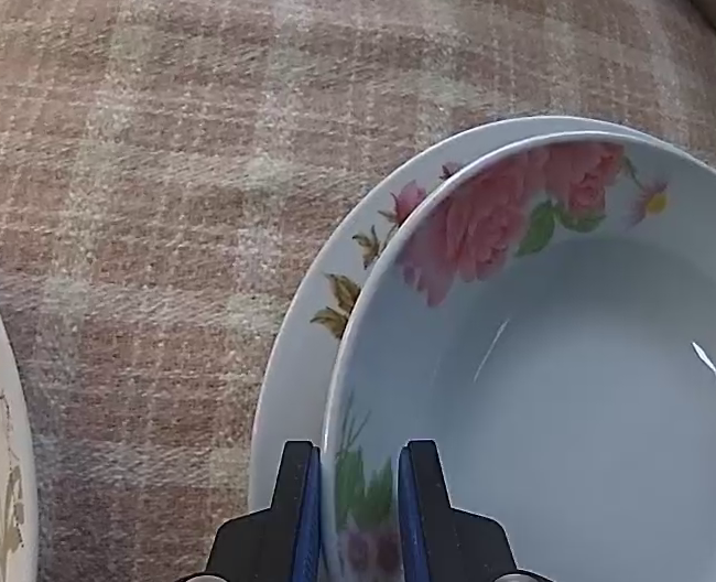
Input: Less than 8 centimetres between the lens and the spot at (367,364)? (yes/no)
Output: No.
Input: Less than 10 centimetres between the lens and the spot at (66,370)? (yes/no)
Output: No.
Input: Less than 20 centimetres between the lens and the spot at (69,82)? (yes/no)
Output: Yes.
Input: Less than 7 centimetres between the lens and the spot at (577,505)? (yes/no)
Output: No.
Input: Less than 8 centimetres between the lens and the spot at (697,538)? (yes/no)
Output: No.
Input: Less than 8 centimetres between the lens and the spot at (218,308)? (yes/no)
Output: No.
